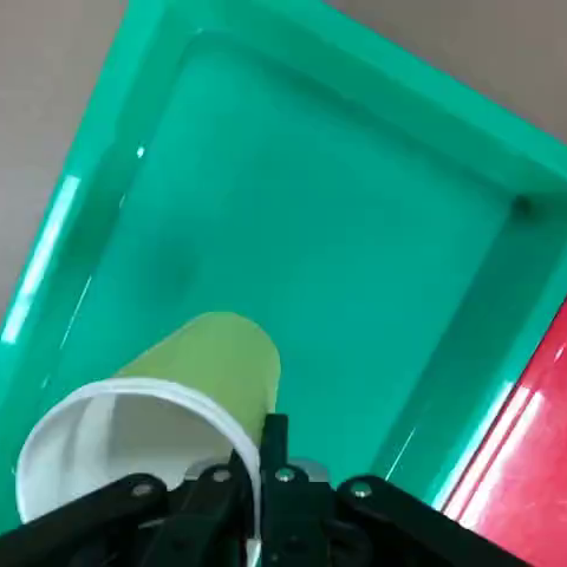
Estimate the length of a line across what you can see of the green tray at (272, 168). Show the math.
True size ~ 25.3 cm
Edge pixels: (41, 230), (493, 412)
Apparent size = sqrt((493 - 41)**2 + (412 - 230)**2) = 487 px
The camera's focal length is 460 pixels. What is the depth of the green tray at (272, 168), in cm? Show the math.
Distance from the camera = focal length * true size / apparent size = 460 * 25.3 / 487 = 23.9 cm
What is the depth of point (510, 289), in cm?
25.9
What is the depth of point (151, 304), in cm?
26.0
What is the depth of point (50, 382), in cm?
26.3
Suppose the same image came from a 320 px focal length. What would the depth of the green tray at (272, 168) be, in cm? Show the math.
Distance from the camera = focal length * true size / apparent size = 320 * 25.3 / 487 = 16.6 cm
